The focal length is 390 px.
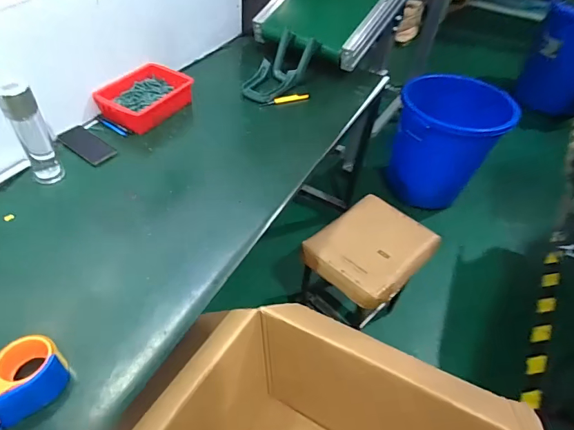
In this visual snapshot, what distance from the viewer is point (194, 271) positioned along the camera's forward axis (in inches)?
42.82

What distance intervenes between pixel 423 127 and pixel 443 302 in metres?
0.69

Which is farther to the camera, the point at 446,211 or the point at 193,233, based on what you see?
the point at 446,211

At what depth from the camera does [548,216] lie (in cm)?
176.3

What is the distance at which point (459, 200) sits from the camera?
173.9 centimetres

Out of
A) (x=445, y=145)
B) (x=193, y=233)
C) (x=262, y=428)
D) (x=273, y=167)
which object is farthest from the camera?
(x=445, y=145)

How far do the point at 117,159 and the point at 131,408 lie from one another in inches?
24.00

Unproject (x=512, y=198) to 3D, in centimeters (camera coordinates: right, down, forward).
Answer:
(100.6, -7.3, 182.9)

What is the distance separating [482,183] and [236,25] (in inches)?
49.96

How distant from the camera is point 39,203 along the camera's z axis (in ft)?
2.79

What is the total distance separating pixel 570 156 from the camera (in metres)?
2.24

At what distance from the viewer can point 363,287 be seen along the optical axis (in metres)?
1.04

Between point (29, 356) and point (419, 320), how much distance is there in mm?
1348

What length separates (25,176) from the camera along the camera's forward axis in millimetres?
893

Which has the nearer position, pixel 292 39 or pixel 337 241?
pixel 337 241

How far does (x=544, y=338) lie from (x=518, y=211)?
575mm

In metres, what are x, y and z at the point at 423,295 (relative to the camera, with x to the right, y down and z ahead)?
(0.557, 0.334, 1.650)

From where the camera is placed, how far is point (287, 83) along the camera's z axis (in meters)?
1.21

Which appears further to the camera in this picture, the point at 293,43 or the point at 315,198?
the point at 315,198

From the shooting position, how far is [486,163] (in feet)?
6.14

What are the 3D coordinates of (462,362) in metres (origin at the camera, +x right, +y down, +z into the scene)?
(0.618, 0.525, 1.430)

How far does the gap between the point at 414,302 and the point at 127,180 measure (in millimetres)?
1239

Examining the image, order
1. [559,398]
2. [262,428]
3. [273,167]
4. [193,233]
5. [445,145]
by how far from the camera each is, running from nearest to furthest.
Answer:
[262,428]
[193,233]
[273,167]
[559,398]
[445,145]
